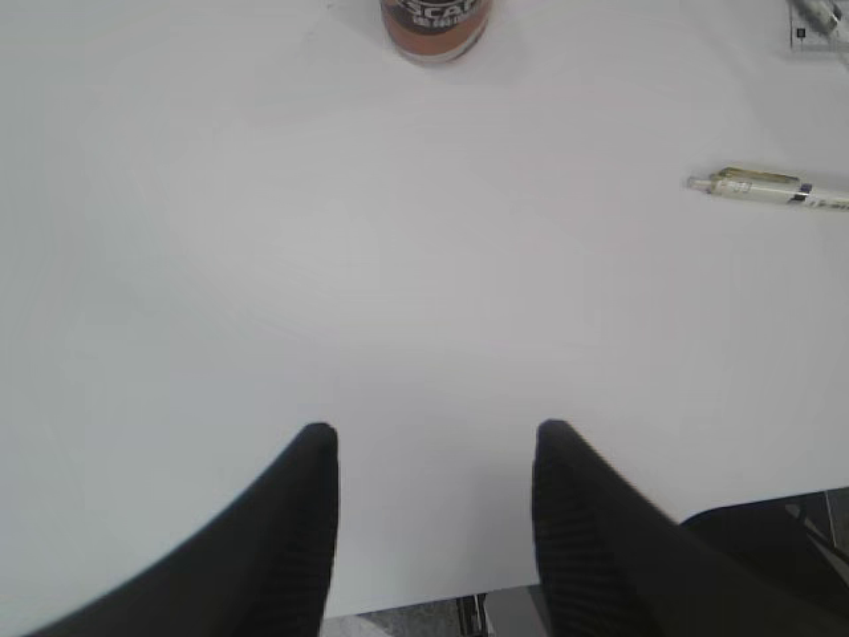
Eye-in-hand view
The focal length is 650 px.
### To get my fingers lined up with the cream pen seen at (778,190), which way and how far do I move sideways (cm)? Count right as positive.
+18.3

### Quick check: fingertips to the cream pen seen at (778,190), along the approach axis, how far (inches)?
9.7

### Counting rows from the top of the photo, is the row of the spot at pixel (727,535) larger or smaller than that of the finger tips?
larger

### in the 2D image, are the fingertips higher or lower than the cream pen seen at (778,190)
lower

